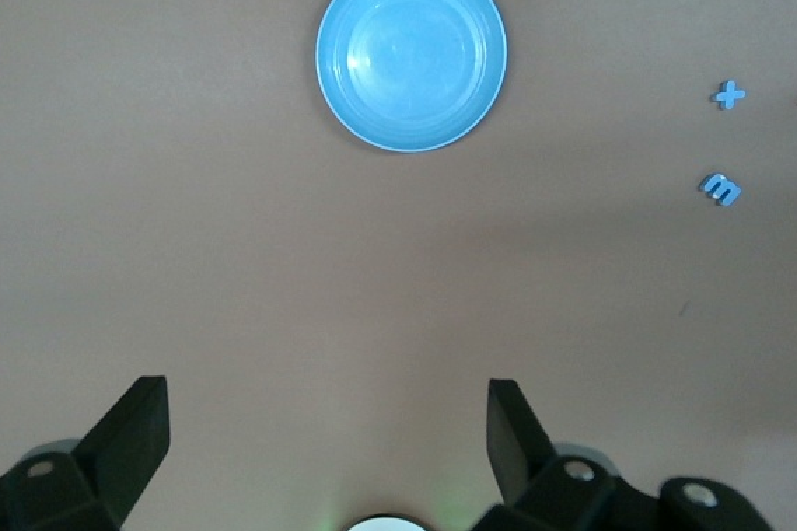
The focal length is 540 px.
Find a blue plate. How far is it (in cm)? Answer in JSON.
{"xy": [411, 38], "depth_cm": 57.8}
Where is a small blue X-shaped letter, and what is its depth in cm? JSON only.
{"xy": [729, 94], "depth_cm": 58.0}
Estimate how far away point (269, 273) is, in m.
0.646
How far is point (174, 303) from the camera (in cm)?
65.9
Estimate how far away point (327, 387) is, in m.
0.673
